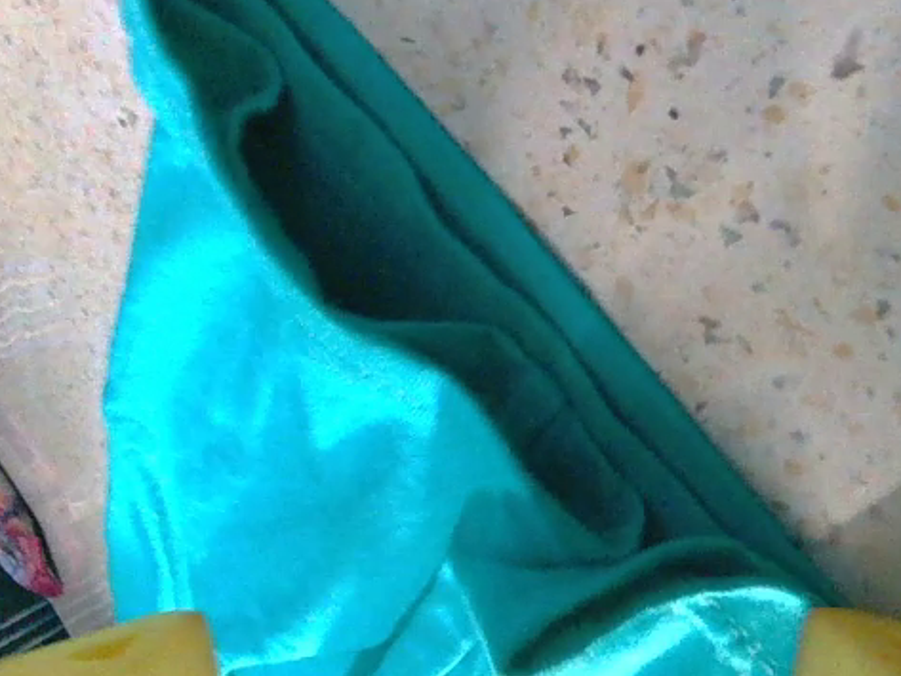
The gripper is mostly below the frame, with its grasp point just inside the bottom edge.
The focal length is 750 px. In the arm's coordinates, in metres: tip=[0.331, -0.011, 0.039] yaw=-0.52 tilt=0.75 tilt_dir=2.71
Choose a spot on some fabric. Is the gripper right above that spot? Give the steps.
Fabric: pixel (494, 591)
Spot straight below the gripper: (542, 615)
Error right in the image ≈ -0.007 m
Error up in the image ≈ 0.000 m
Image right, in the arm's axes = (cos(yaw), sin(yaw)) = (cos(-0.52), sin(-0.52)) = (0.868, -0.497)
Image up, in the arm's axes = (-sin(yaw), cos(yaw)) = (0.497, 0.868)
Move = error right * image right + error up * image up = -0.007 * (0.868, -0.497) + 0.000 * (0.497, 0.868) = (-0.006, 0.003) m
Target = tip + move = (0.331, -0.011) + (-0.006, 0.003) = (0.325, -0.008) m
Distance to move = sqrt((-0.006)^2 + 0.003^2) = 0.007 m
Lined up (within 0.02 m)? 0.007 < 0.02, so yes
